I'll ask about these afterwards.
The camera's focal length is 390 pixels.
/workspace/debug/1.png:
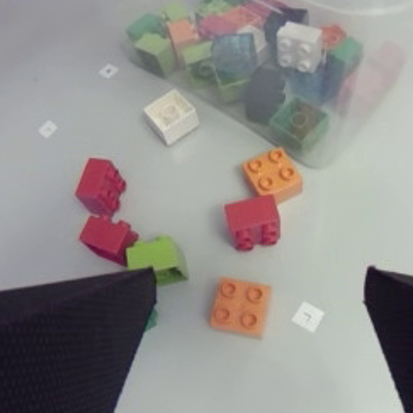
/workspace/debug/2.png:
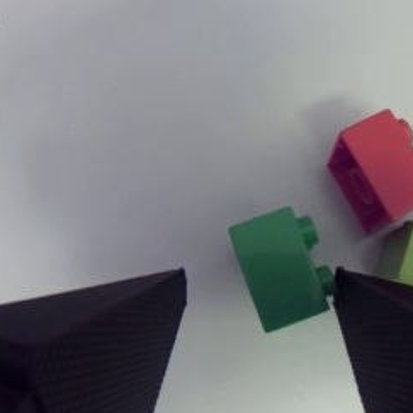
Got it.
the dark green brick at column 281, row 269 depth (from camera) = 12 cm
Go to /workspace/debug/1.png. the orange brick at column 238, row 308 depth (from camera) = 22 cm
